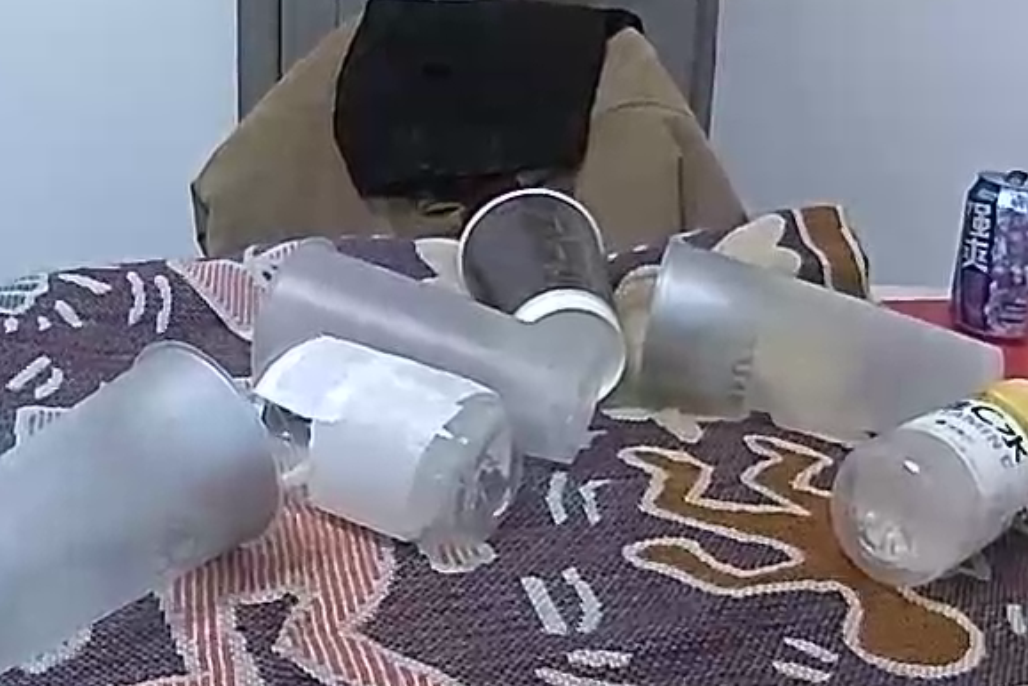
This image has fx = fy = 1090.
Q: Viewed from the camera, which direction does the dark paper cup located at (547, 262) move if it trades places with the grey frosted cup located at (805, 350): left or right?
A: right
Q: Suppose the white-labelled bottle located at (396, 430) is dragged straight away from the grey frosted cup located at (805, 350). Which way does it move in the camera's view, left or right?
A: left
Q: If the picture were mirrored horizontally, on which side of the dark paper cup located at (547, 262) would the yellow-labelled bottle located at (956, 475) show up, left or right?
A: left
